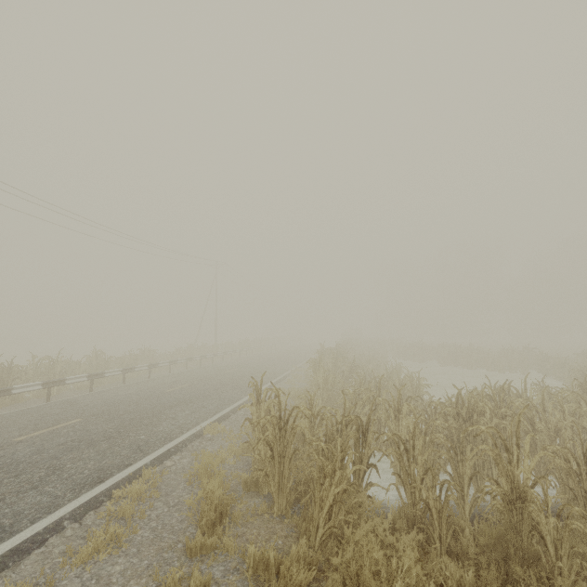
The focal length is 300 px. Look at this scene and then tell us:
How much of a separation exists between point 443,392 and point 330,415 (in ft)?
49.0

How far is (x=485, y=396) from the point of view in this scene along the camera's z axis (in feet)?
22.8

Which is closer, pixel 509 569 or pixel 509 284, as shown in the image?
pixel 509 569

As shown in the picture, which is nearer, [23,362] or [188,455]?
[188,455]

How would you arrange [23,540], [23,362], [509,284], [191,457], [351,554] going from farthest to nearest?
1. [509,284]
2. [23,362]
3. [191,457]
4. [23,540]
5. [351,554]

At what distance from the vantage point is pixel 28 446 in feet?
22.1

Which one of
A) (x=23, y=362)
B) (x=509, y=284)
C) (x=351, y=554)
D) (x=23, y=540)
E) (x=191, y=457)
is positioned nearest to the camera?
(x=351, y=554)

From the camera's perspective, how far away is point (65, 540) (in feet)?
13.4

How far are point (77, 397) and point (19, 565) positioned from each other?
10036 millimetres

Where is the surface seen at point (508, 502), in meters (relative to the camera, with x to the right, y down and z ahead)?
(2.75, 2.67, 3.79)

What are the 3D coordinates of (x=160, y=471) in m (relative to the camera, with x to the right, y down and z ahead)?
(-2.73, 3.65, 6.06)

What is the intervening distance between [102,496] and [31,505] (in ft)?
3.12

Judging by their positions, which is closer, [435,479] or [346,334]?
[435,479]

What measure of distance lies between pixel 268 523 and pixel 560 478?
4603 mm

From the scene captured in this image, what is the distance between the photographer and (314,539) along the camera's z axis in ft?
13.3

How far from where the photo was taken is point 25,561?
367 cm

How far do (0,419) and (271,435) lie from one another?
9832 mm

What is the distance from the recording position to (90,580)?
11.3ft

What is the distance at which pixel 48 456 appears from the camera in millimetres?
6229
